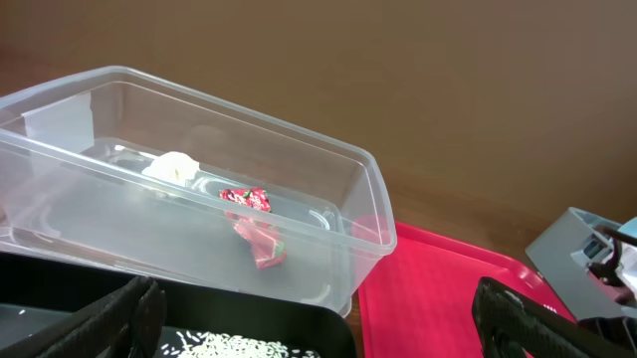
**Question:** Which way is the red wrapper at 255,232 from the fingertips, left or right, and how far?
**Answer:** 4.7 cm left.

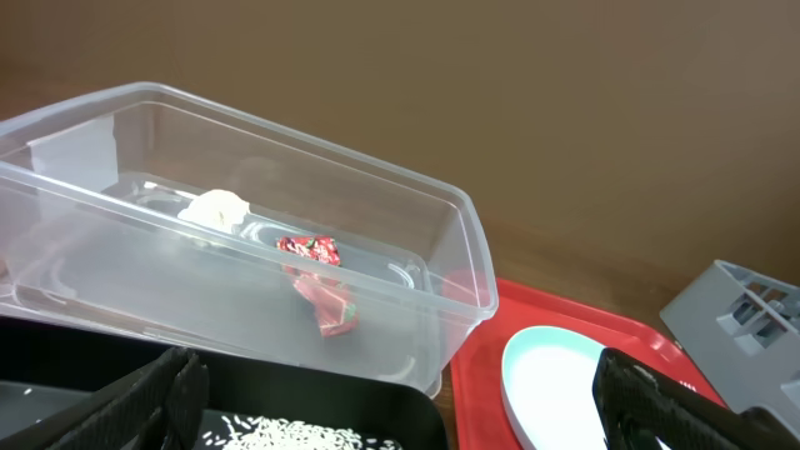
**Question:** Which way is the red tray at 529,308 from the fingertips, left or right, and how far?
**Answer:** 14.3 cm right.

